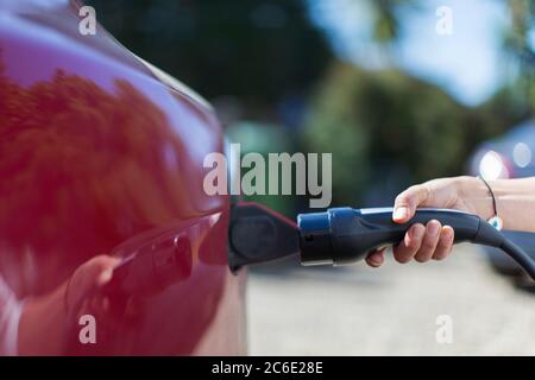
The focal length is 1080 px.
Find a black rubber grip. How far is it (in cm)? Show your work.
Position in the image: (367, 232)
Endpoints: (301, 239), (479, 220)
Size in the image = sqrt((479 - 301)**2 + (239 - 220)**2) = 179 px
True size ~ 19.0 cm
Depth = focal length * true size / size in the image = 1080 * 19.0 / 179 = 114.6 cm
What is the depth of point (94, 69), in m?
1.089
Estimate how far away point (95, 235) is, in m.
1.008
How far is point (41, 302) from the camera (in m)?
0.950
